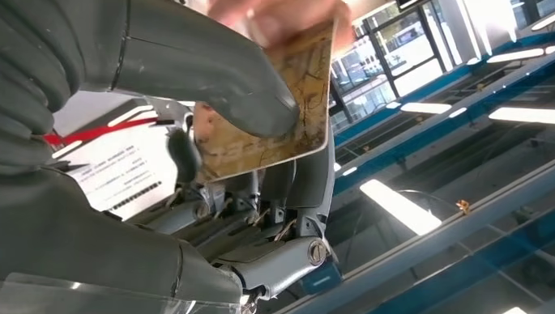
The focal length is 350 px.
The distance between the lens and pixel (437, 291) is 212.5 cm.
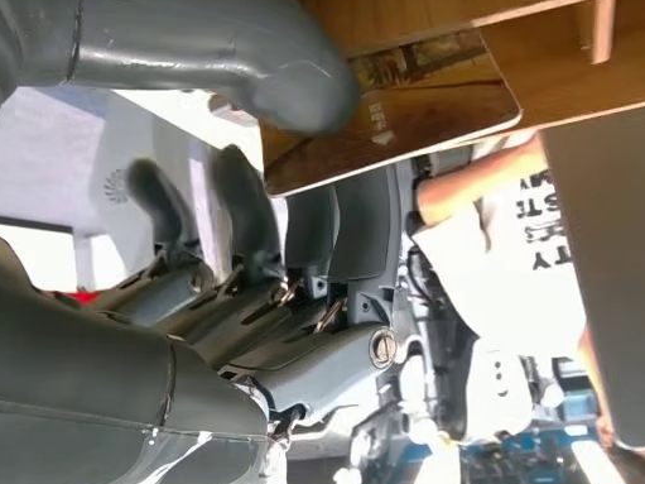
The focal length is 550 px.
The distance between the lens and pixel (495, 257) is 101.2 cm.
